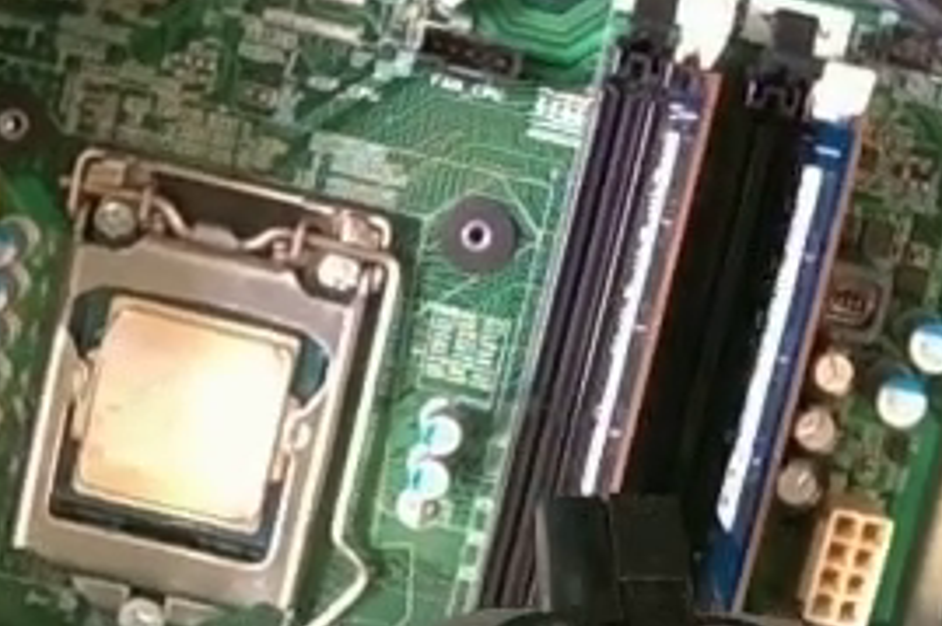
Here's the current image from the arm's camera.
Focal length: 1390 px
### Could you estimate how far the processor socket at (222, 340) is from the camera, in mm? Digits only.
215

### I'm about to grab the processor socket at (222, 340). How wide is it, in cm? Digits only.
5.0

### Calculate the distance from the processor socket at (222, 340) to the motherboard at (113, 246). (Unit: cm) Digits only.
2.3

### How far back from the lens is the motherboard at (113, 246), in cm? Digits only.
21.6

